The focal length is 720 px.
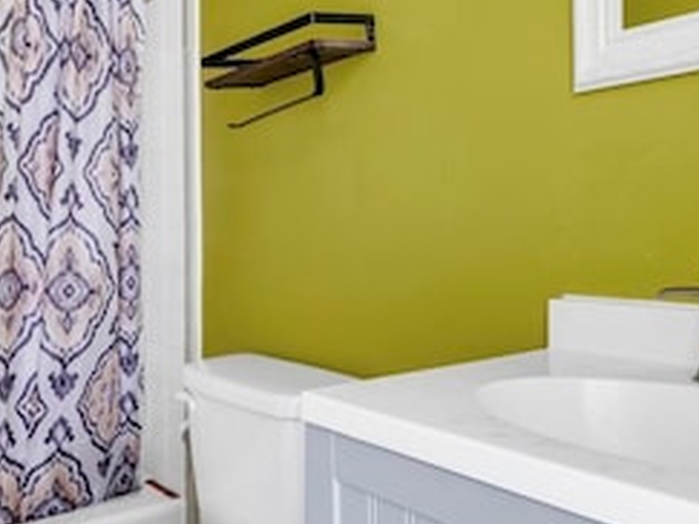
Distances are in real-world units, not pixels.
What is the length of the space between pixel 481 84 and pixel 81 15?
117 cm

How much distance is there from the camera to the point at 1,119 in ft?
5.71

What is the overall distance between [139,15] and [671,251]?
1.56 m

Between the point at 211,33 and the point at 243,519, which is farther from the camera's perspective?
the point at 211,33

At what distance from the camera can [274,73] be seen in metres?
1.55

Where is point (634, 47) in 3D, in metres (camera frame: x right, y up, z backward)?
(0.39, 0.30, -1.02)

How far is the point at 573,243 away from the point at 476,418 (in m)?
0.45

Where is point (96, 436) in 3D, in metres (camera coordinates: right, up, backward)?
(-0.68, -0.46, -1.92)

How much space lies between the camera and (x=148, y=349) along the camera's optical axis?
2.14 metres

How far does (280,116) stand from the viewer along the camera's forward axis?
1.67 m

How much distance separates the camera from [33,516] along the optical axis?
1821mm

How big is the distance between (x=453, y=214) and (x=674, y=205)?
37 centimetres

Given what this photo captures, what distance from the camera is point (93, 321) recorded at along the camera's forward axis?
1.87 meters

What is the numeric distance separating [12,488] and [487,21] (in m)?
1.56

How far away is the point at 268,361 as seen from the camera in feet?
5.22

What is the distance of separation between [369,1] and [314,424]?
886 mm

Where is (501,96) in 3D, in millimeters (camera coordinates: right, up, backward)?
(243, 275, -1192)

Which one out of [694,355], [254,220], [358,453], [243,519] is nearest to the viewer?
[358,453]

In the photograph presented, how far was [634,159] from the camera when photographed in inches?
41.1

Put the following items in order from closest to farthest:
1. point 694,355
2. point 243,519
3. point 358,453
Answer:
1. point 358,453
2. point 694,355
3. point 243,519

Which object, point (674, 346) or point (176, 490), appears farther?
point (176, 490)

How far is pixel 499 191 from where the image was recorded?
1206 millimetres
